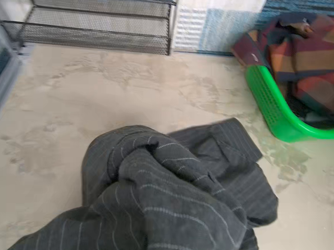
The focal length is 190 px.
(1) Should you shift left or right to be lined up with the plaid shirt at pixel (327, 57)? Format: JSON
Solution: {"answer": "right"}
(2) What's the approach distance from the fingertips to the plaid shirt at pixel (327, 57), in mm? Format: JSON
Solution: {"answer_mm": 302}
